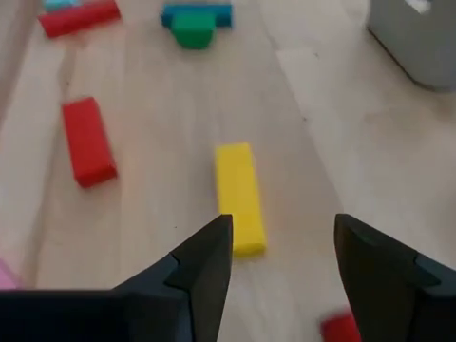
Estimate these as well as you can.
**Need the vertical delta between the gripper's pointing axis and the small red block at (338, 328) in tool coordinates. (Unit: millimetres)**
down: 65

**Q: how far are the fingertips from the red bar at (72, 19) in millimetres?**
321

**From the camera, how far is the small red block at (338, 328) in millimetres?**
145

**left or right to line up w/ the small red block at (338, 328)?**
right

